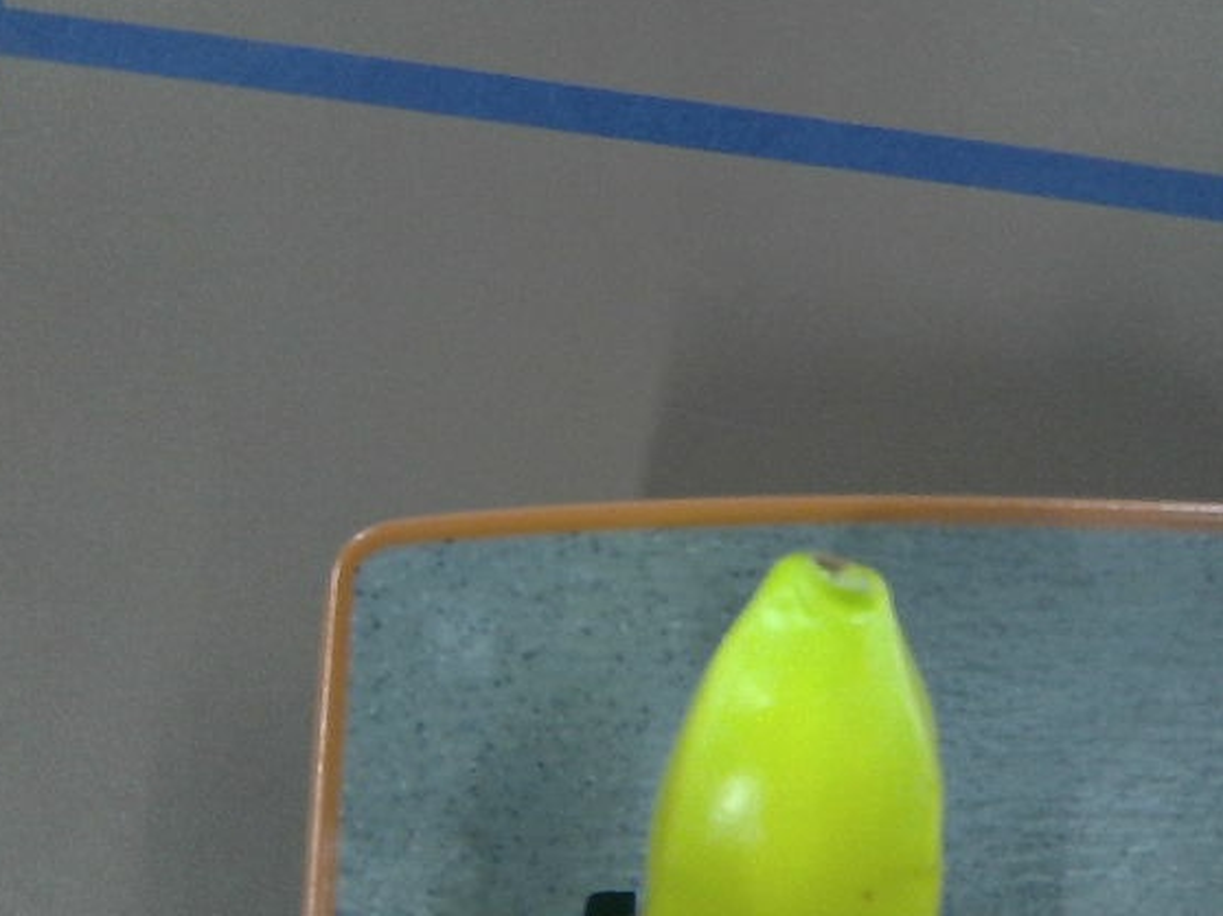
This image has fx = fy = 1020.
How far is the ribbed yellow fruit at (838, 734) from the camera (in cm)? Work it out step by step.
Physical span ~ 3.4 cm
Endpoints: (680, 734), (934, 734)
Span in pixels = 934 - 680 = 254 px
Depth = focal length * physical span / span in pixels = 1020 * 3.4 / 254 = 13.7 cm
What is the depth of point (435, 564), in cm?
14.5
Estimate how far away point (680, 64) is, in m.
0.217
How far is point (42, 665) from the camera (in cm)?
20.5
